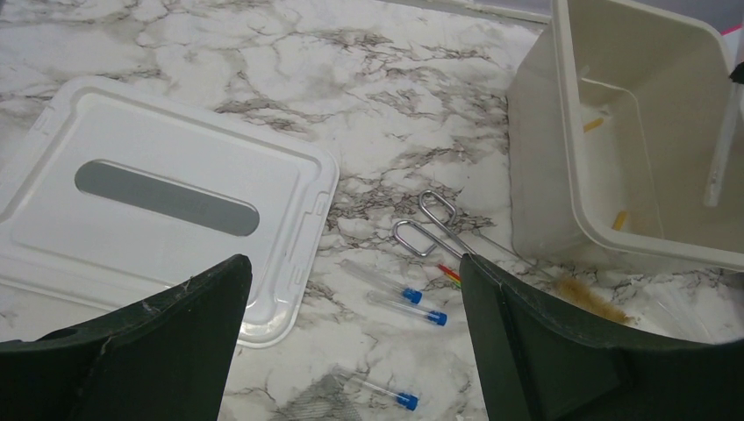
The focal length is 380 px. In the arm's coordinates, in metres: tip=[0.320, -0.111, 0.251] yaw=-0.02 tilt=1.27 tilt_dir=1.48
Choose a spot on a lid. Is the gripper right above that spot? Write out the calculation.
Lid: at (151, 188)
Where the gripper would land: (310, 328)
Offset right in the picture ~ -0.159 m
Offset up in the picture ~ 0.123 m
Picture right, in the arm's axes = (cos(yaw), sin(yaw)) = (cos(-0.02), sin(-0.02)) = (1.000, -0.020)
Picture up, in the arm's axes = (-sin(yaw), cos(yaw)) = (0.020, 1.000)
Move = offset right * picture right + offset up * picture up = -0.159 * (1.000, -0.020) + 0.123 * (0.020, 1.000) = (-0.157, 0.126) m
Goal = tip + move = (0.320, -0.111) + (-0.157, 0.126) = (0.163, 0.015) m
Length of the move = sqrt((-0.157)**2 + 0.126**2) = 0.201 m
Lined up (within 0.02 m)? 0.201 >= 0.02, so no
